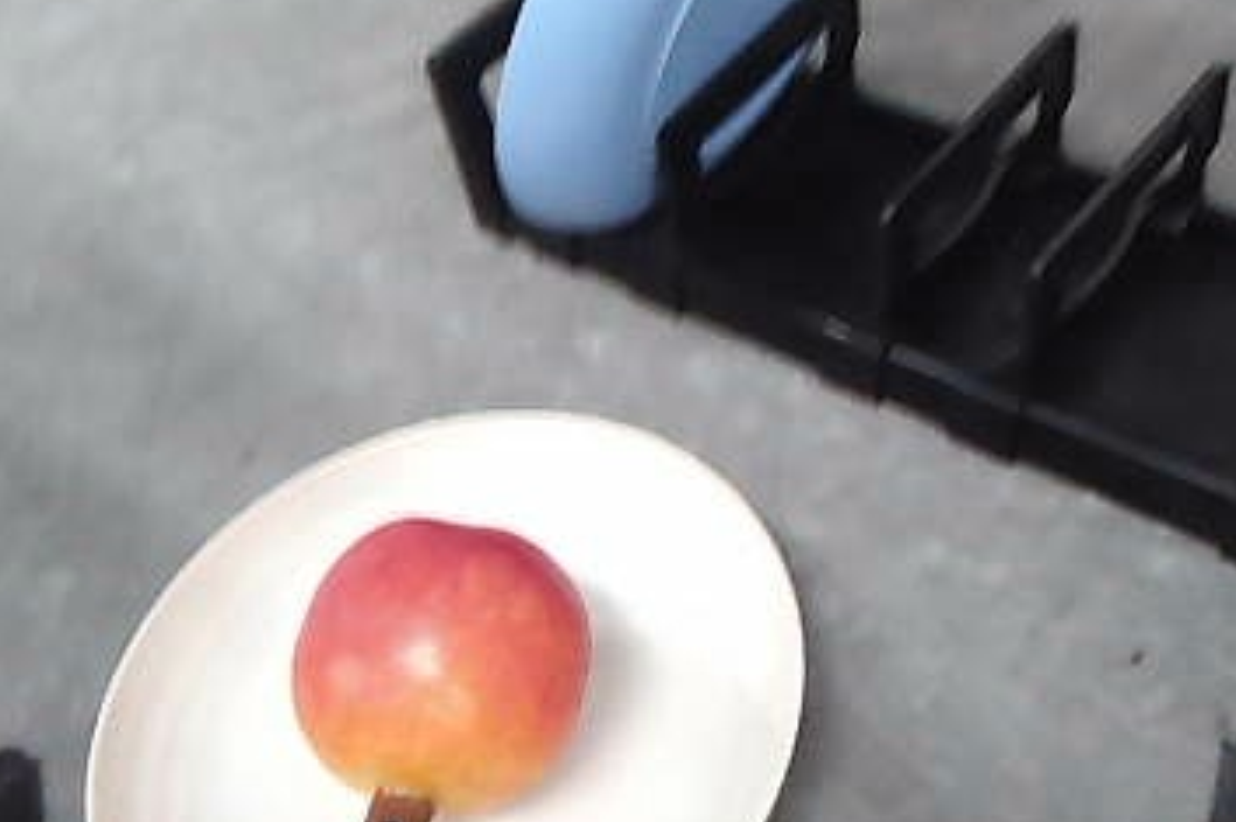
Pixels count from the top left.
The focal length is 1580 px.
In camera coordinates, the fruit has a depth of 391mm.
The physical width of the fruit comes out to 80mm.
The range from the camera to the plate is 423mm.
